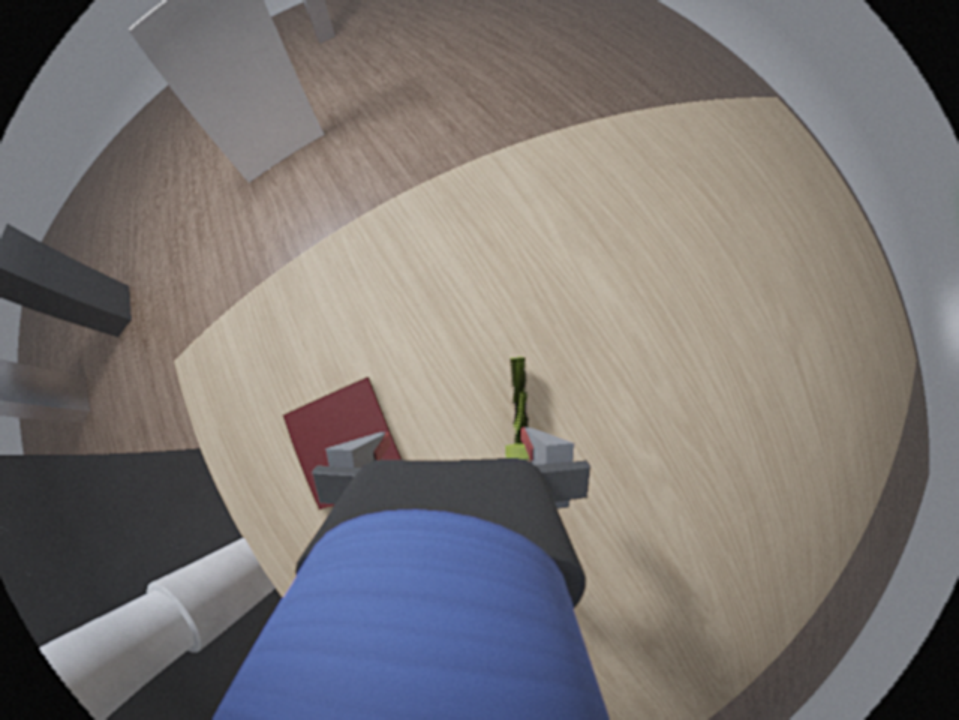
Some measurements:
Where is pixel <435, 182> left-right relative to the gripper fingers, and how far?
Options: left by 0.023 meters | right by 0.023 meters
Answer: left by 0.023 meters
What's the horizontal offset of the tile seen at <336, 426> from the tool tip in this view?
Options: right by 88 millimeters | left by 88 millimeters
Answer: left by 88 millimeters
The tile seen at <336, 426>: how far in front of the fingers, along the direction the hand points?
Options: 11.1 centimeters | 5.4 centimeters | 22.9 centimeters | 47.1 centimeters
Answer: 5.4 centimeters
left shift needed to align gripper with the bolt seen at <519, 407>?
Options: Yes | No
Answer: No
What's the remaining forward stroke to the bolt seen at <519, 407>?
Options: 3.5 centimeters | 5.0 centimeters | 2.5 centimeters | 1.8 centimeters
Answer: 5.0 centimeters
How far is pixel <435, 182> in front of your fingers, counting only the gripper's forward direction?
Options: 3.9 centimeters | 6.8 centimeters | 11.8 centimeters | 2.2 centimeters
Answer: 11.8 centimeters
